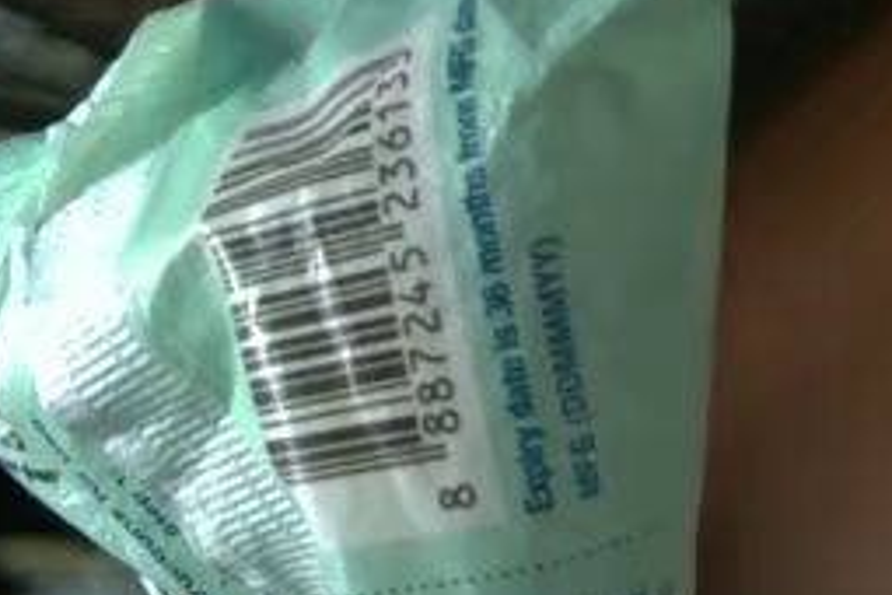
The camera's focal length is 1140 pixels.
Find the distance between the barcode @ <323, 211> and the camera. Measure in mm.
68 millimeters
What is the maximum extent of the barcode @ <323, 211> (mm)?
28 millimeters
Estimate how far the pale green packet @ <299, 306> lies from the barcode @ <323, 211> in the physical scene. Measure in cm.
0.6 centimeters
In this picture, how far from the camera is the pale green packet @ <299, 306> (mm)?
68 millimeters
